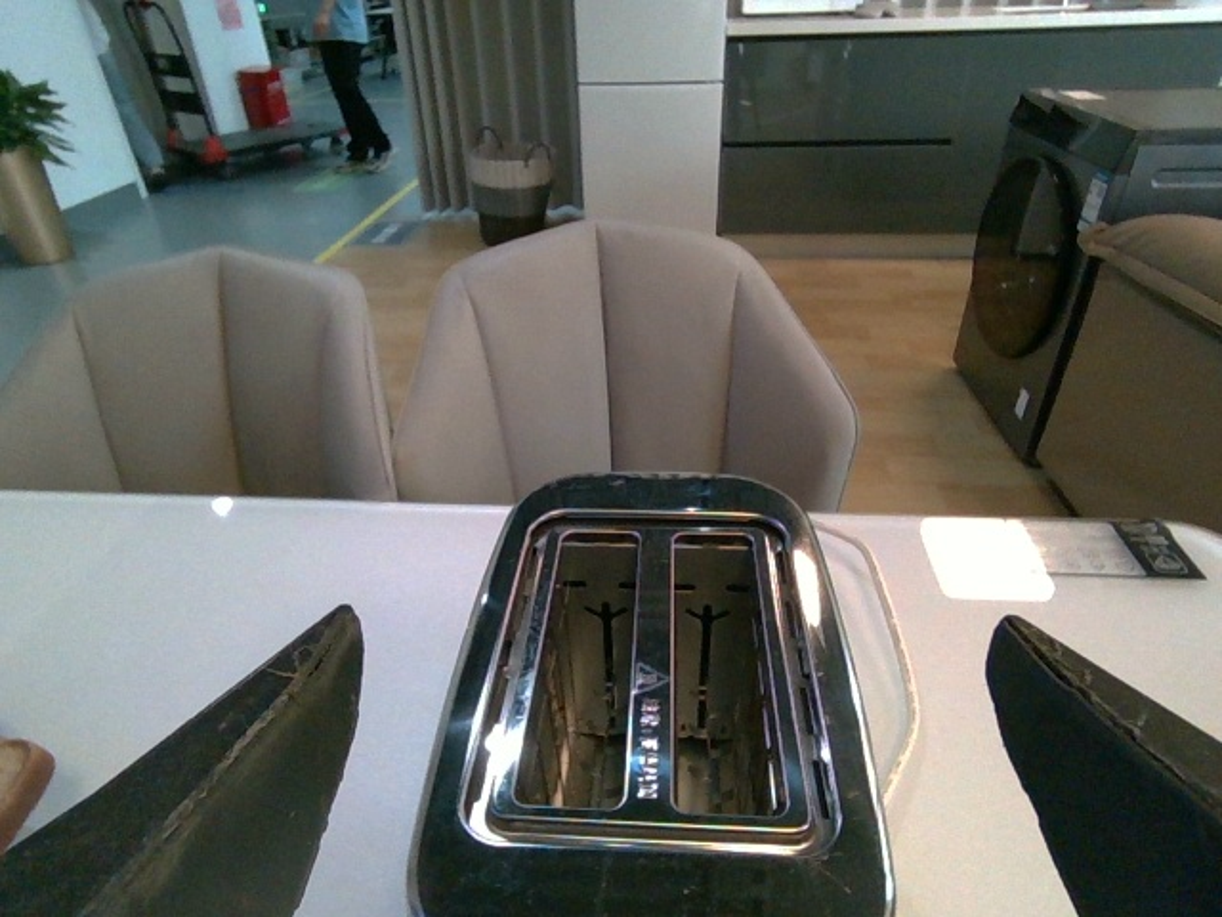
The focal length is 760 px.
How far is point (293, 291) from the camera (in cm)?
80.3
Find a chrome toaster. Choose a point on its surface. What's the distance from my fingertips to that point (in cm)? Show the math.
Where the fingertips would meet: pixel (670, 638), depth ≈ 10.0 cm
Chrome toaster: pixel (652, 749), depth ≈ 25.9 cm
Ahead = object depth − fingertip depth = 25.9 − 10.0 = 15.9 cm
Right of the fingertips ≈ 0.6 cm
Down from the fingertips ≈ 7.4 cm
Distance = √(ahead² + right² + down²) = √(15.9² + 0.6² + 7.4²) = 17.5 cm
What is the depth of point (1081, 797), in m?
0.08
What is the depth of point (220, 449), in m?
0.87
